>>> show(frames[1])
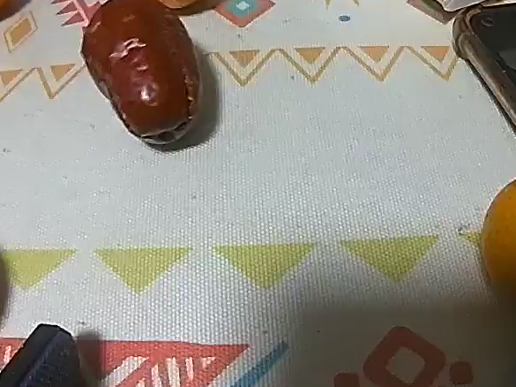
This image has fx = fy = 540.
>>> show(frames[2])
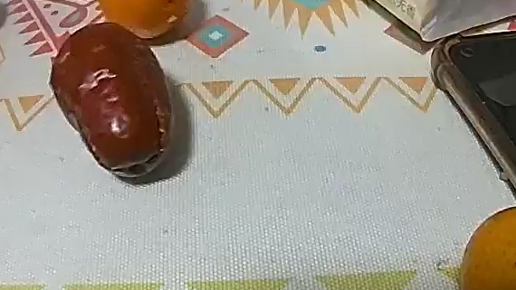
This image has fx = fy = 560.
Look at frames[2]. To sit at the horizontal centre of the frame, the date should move right.
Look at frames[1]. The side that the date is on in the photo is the left.
